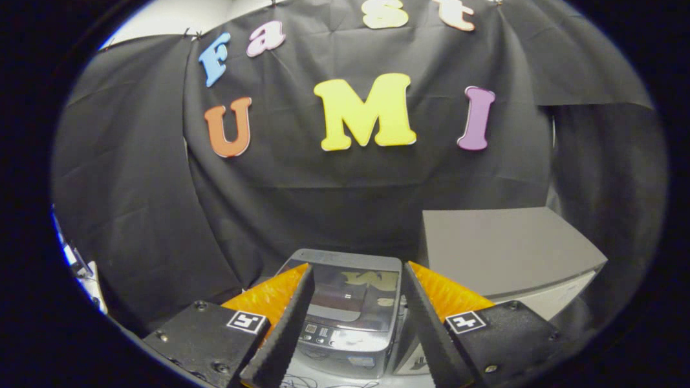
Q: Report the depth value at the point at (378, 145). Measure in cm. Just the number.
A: 75.2
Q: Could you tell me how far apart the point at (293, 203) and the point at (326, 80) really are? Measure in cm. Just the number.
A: 62.0
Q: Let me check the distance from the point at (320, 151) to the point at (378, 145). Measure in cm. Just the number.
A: 22.9
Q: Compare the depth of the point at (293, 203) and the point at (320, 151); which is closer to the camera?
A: point at (320, 151)
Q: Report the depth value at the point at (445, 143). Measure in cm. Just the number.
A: 70.1
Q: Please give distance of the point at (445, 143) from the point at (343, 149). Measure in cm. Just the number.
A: 39.2
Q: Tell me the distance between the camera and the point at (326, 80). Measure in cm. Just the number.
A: 67.6
